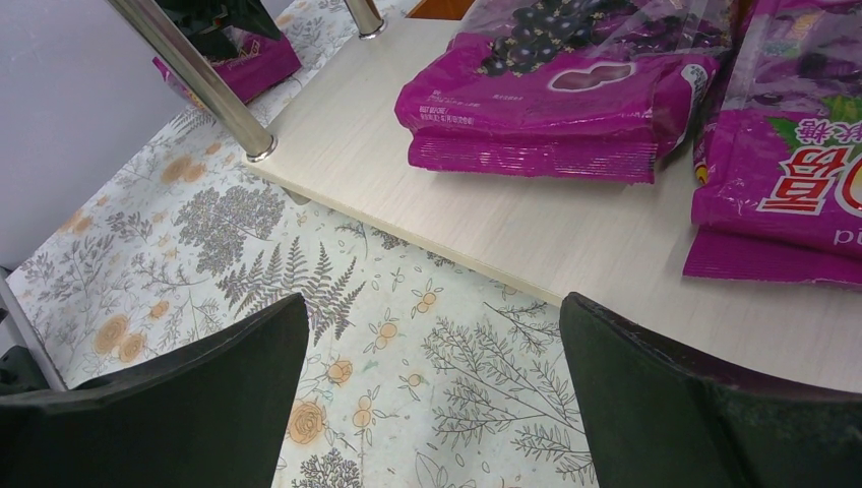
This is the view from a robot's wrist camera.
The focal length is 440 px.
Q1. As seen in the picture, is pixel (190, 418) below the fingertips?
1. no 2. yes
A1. 2. yes

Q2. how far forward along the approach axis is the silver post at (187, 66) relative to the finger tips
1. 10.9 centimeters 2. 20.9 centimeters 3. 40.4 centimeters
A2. 2. 20.9 centimeters

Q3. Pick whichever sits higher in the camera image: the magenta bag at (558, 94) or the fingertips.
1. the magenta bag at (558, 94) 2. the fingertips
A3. 1. the magenta bag at (558, 94)

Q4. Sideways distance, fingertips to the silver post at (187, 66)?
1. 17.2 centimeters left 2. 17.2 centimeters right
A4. 1. 17.2 centimeters left

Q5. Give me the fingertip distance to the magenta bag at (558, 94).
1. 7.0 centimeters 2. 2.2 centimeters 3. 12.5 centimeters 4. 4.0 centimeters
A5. 3. 12.5 centimeters

